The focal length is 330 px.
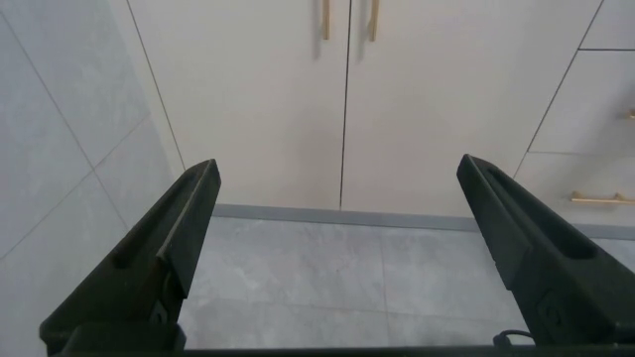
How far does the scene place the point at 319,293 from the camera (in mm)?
859

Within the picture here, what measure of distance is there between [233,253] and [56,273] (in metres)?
0.474

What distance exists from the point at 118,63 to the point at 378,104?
1.765 ft

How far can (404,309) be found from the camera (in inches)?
32.23

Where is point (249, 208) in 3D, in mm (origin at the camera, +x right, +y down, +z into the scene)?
(-209, 78, 1022)

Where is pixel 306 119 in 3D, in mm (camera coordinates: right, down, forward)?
(-22, -147, 734)

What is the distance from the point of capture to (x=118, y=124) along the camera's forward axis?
2.149 ft

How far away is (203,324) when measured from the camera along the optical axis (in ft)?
2.617

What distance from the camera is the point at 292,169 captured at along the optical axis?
2.744ft

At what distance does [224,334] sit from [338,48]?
0.699 meters

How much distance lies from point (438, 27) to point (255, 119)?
42.0 centimetres

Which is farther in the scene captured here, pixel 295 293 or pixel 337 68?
pixel 295 293

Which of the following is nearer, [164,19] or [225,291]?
[164,19]

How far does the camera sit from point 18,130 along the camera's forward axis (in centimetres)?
45.5

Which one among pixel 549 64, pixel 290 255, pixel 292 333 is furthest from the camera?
pixel 290 255

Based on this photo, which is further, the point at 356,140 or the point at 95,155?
the point at 356,140

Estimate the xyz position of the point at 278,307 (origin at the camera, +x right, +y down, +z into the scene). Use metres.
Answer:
(-0.096, 0.319, 0.830)

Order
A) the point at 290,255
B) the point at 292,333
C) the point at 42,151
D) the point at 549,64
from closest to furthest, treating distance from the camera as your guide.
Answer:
1. the point at 42,151
2. the point at 549,64
3. the point at 292,333
4. the point at 290,255

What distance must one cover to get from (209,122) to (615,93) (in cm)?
85.8

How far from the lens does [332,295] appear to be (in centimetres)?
85.4

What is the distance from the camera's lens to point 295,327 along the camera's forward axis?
0.790 meters

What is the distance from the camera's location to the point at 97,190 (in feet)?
2.010

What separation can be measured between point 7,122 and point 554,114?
0.956 metres
